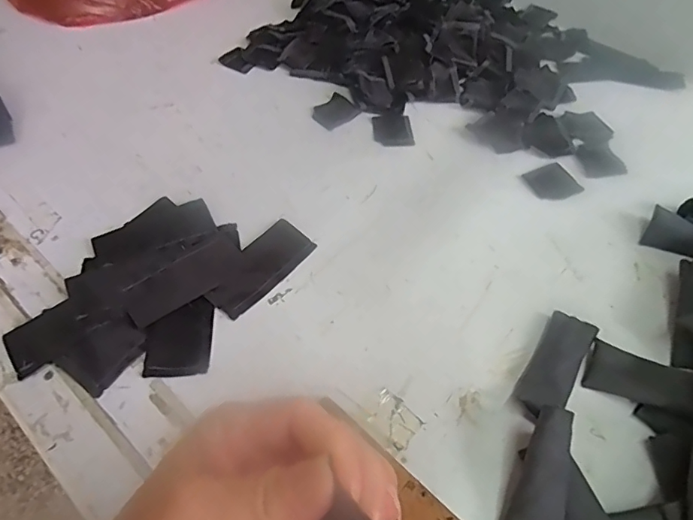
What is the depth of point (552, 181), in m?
0.552
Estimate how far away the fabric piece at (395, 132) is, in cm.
60.8
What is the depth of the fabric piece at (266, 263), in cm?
47.5
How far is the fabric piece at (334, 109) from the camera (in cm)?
61.9
